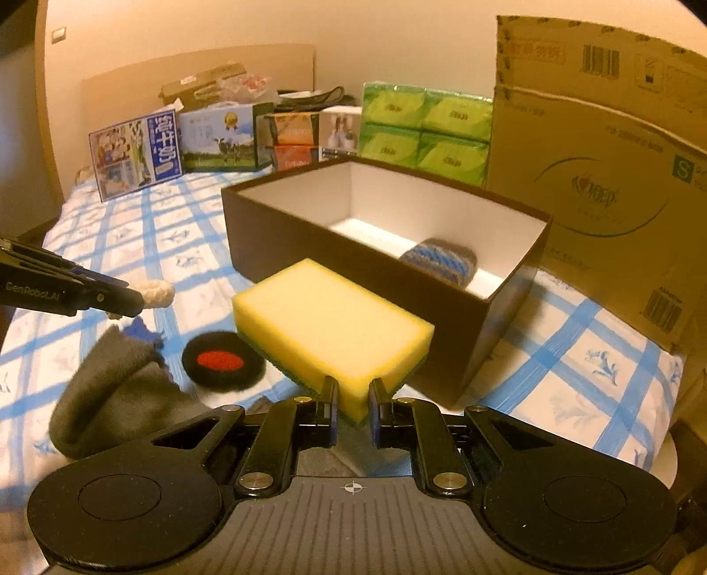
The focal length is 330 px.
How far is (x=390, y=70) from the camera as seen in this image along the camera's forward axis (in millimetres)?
1184

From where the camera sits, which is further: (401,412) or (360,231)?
(360,231)

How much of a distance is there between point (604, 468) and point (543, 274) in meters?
0.470

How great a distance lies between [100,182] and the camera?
71.0 cm

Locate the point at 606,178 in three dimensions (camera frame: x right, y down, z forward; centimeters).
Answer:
(33.5, -16.9, 31.8)

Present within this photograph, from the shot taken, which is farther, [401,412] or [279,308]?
[279,308]

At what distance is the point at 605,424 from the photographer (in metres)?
0.238

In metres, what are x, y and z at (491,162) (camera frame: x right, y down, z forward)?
(0.229, -0.236, 0.478)

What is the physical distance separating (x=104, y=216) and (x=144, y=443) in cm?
86.0

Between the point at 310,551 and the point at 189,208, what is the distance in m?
0.746

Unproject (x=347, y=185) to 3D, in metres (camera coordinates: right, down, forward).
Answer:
(-0.009, -0.206, 0.543)

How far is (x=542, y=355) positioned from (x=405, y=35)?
4.521 feet

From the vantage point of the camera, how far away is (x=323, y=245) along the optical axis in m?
0.283

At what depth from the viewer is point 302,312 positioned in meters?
0.172

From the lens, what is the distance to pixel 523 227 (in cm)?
37.9

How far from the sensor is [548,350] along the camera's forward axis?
0.325m

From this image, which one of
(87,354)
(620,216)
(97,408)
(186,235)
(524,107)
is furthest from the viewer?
(186,235)

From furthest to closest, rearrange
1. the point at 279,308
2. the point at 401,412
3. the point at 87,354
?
the point at 87,354 > the point at 279,308 > the point at 401,412

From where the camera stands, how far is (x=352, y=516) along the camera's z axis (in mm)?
48

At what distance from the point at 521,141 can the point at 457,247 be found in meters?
0.202

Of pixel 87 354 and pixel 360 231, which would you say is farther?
pixel 360 231

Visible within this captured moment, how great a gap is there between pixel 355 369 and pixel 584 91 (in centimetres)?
45.8

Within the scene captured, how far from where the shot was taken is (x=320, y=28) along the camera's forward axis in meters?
1.401
